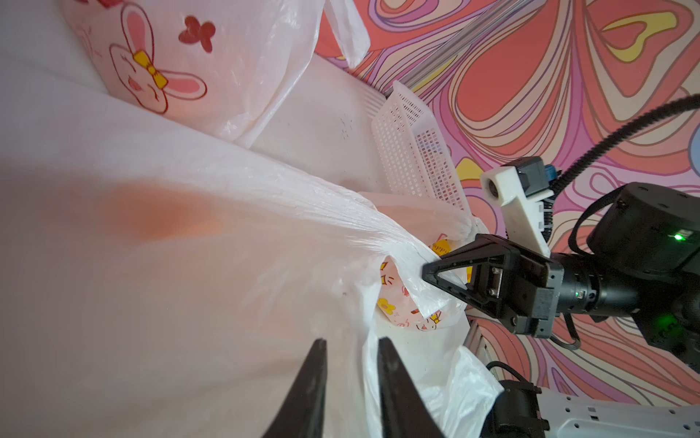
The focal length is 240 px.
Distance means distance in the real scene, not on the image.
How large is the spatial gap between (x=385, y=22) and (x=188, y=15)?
1.760 ft

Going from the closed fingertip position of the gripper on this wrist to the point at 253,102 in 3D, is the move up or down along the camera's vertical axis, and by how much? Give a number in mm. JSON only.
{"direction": "up", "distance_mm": 155}

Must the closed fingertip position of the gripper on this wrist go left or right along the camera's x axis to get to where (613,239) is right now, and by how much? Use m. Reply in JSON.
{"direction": "right", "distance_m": 0.241}

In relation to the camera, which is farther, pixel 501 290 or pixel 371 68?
pixel 371 68

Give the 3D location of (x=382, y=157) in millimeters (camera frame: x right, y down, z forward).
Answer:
(77, -133, 599)

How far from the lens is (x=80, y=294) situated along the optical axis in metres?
0.17

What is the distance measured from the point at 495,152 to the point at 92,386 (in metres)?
0.82

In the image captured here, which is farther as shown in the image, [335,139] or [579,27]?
[579,27]

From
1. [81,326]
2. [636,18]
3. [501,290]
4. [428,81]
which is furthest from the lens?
[428,81]

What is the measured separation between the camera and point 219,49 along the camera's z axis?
7.84 inches

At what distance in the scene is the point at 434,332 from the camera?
52.1cm

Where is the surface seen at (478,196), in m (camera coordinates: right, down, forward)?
(0.368, -0.050, 0.710)

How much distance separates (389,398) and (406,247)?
0.19 meters

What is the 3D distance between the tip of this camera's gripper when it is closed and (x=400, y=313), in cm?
30.1

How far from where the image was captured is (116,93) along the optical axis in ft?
0.73

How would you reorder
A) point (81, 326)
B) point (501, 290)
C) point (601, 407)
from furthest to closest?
point (601, 407) > point (501, 290) > point (81, 326)

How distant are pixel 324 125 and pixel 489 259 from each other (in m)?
0.36

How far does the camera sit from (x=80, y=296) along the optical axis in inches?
6.65

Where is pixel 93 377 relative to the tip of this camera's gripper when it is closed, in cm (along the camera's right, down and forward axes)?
(-17.1, 5.0, 6.6)

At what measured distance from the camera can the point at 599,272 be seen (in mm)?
236

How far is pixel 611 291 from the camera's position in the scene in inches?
9.15

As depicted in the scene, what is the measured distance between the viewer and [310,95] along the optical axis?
475mm

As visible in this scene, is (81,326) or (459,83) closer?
(81,326)

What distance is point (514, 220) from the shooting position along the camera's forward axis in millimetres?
247

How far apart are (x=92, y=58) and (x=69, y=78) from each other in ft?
0.08

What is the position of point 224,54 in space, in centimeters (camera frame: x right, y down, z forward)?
(-10.6, -12.5, 20.3)

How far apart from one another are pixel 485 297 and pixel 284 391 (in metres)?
0.22
